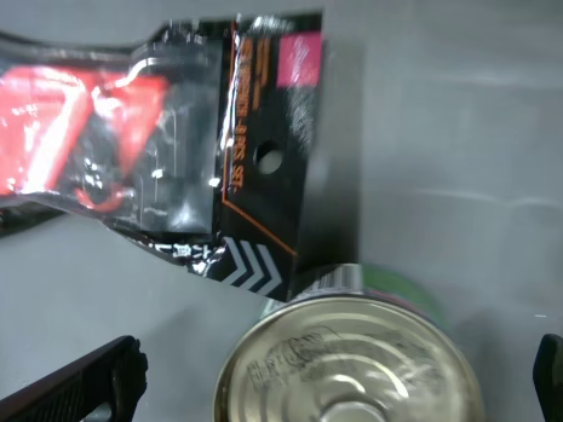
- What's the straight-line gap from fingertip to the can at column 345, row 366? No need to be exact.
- Approximately 2cm.
